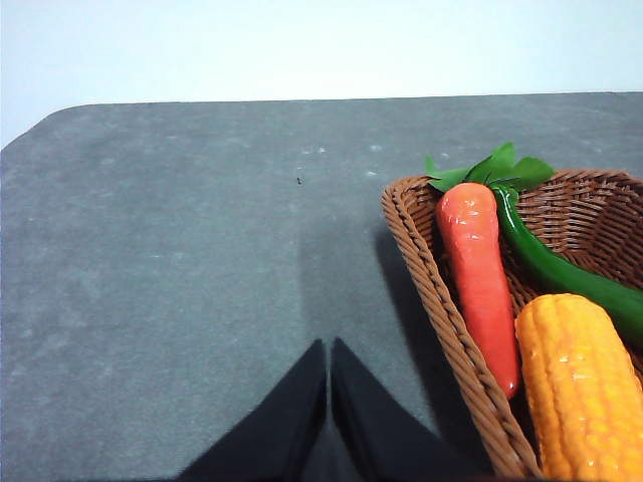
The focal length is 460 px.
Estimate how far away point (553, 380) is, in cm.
20.0
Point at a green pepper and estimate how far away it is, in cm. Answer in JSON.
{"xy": [550, 270], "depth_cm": 29.4}
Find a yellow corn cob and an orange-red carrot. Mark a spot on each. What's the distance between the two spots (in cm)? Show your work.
Yellow corn cob: at (581, 382), depth ≈ 19.2 cm
Orange-red carrot: at (467, 218), depth ≈ 29.1 cm
Offset in the image plane ≈ 7.6 cm
Depth offset = 29.1 − 19.2 = 9.9 cm
Total distance = √(offset in the image plane² + depth offset²) = √(7.6² + 9.9²) = 12.5 cm
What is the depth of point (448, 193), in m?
0.31
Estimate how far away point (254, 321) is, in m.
0.30
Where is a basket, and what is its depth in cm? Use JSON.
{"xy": [586, 213], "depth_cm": 34.9}
